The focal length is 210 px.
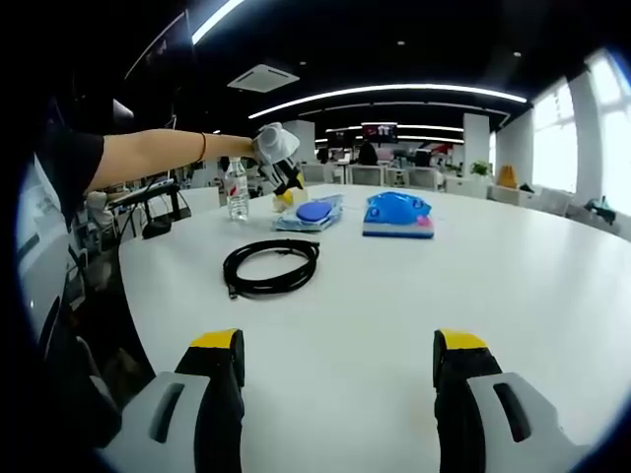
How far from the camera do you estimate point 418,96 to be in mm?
3965

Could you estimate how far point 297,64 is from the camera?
2.963 m

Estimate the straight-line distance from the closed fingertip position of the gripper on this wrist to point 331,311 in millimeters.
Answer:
62

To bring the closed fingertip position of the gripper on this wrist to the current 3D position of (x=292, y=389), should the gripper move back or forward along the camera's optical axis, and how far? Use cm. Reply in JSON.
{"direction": "back", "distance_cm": 1.9}

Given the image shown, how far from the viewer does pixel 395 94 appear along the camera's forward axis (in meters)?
4.100

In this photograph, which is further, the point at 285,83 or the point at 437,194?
the point at 285,83

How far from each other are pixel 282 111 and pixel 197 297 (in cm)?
621.6

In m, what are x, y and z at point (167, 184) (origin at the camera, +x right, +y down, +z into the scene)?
(-0.616, -0.208, 0.579)

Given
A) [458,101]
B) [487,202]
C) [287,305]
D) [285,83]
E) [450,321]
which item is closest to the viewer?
[450,321]

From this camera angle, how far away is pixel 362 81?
11.625 feet

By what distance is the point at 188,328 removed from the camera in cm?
15.2

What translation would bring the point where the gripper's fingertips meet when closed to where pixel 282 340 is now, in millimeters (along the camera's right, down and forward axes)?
(-52, 26, 25)

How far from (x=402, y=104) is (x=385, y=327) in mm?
6204

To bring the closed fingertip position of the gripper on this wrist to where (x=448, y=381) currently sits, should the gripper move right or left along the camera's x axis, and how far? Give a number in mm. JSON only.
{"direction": "right", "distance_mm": 33}

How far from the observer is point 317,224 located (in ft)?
1.351

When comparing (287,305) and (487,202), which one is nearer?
(287,305)

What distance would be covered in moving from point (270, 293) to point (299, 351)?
3.30 inches

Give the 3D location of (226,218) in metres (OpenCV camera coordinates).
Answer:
(-0.317, -0.066, 0.567)

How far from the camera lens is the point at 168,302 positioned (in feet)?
0.608

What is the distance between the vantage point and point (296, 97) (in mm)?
4138

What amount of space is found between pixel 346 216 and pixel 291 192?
15.0cm

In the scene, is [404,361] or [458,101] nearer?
[404,361]

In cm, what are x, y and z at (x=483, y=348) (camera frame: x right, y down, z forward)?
(7.1, 5.1, 6.9)

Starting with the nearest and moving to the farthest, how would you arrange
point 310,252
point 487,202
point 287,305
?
point 287,305
point 310,252
point 487,202

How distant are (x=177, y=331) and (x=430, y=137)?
6.186 metres

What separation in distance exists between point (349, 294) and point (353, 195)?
67.6cm

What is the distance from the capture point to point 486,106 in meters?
3.408
